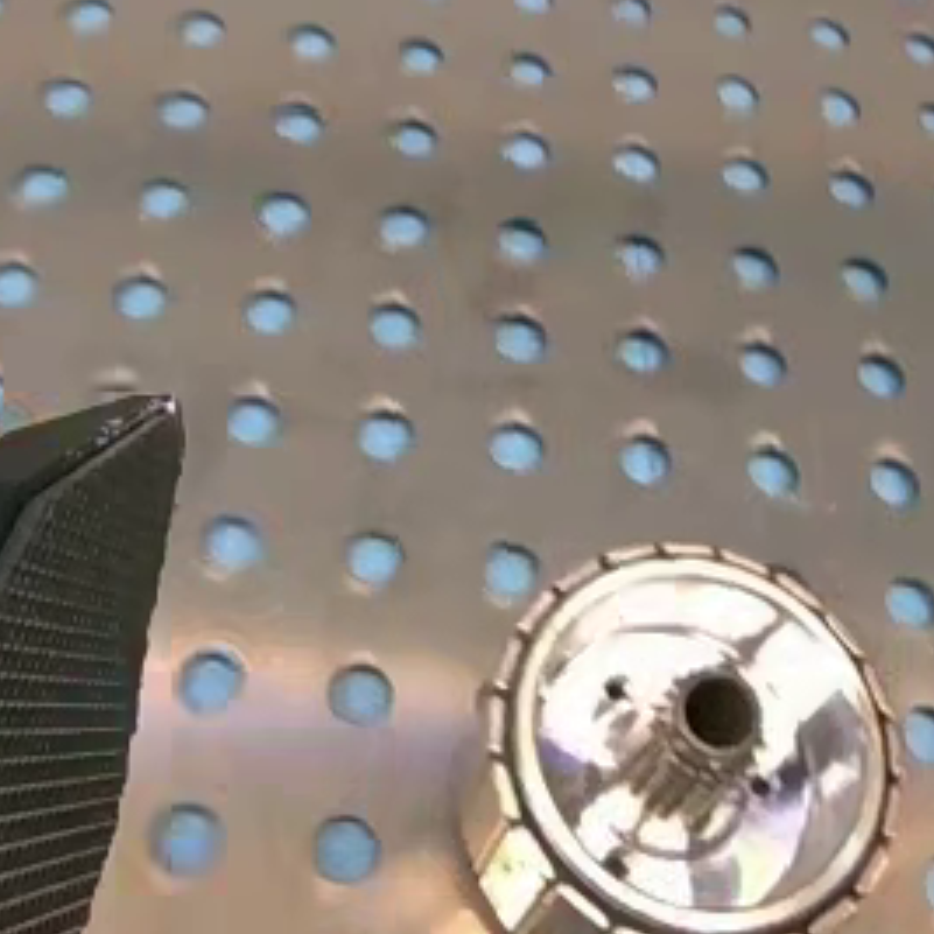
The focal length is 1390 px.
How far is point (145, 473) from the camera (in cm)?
9.6
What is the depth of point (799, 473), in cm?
21.4
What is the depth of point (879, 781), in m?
0.149
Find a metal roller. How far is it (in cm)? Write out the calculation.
Position in the image: (687, 760)
Edge pixels: (486, 745), (885, 815)
Apparent size = √((885 − 486)² + (815 − 745)²) = 405 px
Real size ≈ 4.3 cm
Distance from the camera = focal length × real size / apparent size = 1390 × 4.3 / 405 = 14.8 cm
